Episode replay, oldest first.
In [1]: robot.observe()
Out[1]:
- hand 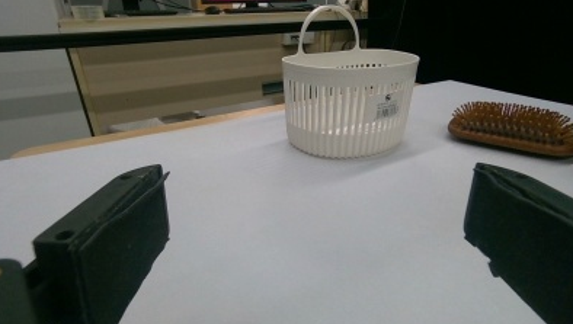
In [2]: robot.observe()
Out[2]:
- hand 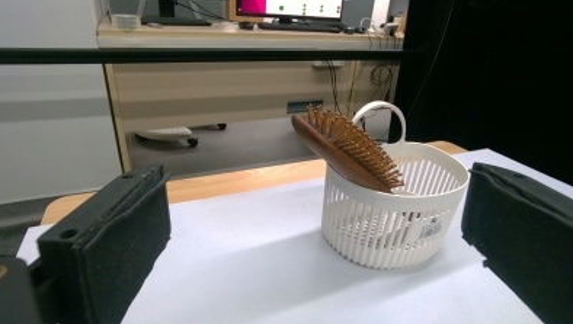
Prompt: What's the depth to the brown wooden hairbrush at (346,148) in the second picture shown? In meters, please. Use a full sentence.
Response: Relative to the camera, the brown wooden hairbrush at (346,148) in the second picture shown sits at a depth of 0.275 meters.

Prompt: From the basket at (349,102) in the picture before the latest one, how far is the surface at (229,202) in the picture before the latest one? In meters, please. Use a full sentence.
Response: From the basket at (349,102) in the picture before the latest one to the surface at (229,202) in the picture before the latest one it is 0.155 meters.

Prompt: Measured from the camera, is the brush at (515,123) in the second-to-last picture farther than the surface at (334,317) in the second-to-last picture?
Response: yes

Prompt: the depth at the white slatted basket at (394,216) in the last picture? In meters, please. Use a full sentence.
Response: As far as I can tell, the white slatted basket at (394,216) in the last picture is 0.306 meters from the camera.

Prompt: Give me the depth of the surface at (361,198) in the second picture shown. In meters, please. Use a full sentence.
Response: The surface at (361,198) in the second picture shown is at a depth of 0.308 meters.

